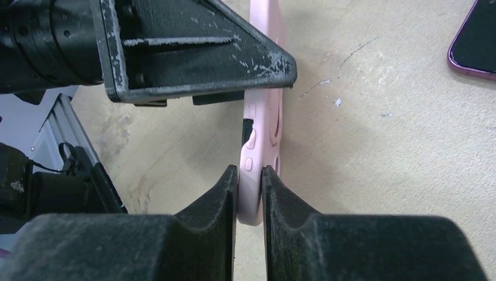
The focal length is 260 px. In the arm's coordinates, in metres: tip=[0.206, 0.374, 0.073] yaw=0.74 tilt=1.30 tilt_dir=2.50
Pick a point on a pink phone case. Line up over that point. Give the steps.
Pink phone case: pixel (474, 72)
Going straight down, the gripper lands at: (296, 186)
Offset right in the image ≈ 0.121 m
Offset up in the image ≈ 0.052 m
Image right, in the arm's axes = (cos(yaw), sin(yaw)) = (cos(0.74), sin(0.74)) = (0.738, 0.674)
Image up, in the arm's axes = (-sin(yaw), cos(yaw)) = (-0.674, 0.738)
Move = offset right × image right + offset up × image up = 0.121 × (0.738, 0.674) + 0.052 × (-0.674, 0.738) = (0.054, 0.120) m
Goal = tip + move = (0.206, 0.374) + (0.054, 0.120) = (0.260, 0.494) m
Distance to move = √(0.054² + 0.120²) = 0.132 m
Lined up to begin with (within 0.02 m)? 0.132 ≥ 0.02, so no
